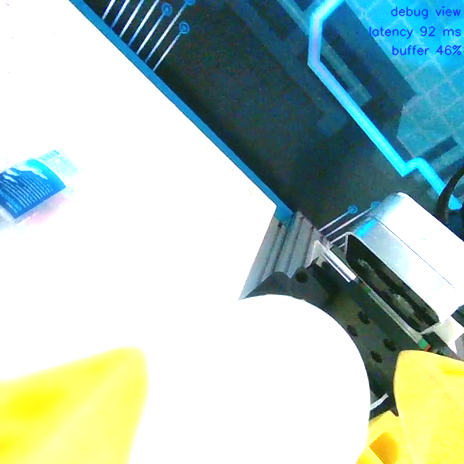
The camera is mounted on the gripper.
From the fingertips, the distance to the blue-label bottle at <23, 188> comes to 32 centimeters.
